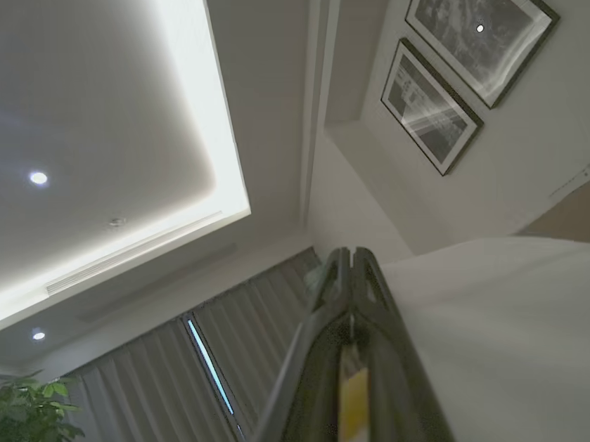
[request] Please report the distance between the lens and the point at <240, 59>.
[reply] approx. 1.91 m
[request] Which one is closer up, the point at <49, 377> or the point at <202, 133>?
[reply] the point at <202, 133>
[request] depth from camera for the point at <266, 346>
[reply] approx. 3.45 m
